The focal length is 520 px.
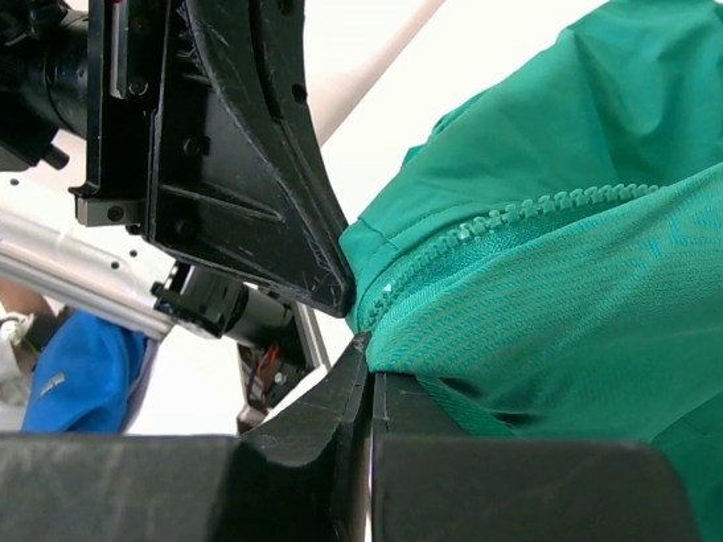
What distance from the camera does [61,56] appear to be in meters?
0.204

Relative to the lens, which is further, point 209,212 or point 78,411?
point 78,411

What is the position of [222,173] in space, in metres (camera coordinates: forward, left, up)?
(0.186, 0.048, 0.034)

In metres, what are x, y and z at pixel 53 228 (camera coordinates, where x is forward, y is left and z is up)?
(0.480, 0.274, 0.038)

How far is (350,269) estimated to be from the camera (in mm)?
163

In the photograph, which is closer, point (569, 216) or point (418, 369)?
point (418, 369)

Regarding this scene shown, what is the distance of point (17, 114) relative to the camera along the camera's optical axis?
21.9cm

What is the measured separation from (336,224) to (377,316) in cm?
4.2

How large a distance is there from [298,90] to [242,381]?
487mm

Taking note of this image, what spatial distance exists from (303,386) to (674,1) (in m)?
0.435

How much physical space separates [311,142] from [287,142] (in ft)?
0.034

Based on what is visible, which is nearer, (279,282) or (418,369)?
(418,369)

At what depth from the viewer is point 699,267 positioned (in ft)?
0.379

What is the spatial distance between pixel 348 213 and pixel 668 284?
0.526 metres

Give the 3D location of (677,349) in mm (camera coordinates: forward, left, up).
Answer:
(134, -86, -21)

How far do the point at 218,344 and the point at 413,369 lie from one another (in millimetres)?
649

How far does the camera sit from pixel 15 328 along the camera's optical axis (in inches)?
52.93

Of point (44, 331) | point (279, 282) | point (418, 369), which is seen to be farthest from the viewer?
point (44, 331)

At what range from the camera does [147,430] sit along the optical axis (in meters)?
0.762

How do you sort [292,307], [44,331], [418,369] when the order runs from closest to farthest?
1. [418,369]
2. [292,307]
3. [44,331]

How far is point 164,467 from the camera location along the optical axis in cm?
3.3

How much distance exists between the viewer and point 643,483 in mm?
31

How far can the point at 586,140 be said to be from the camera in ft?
0.741
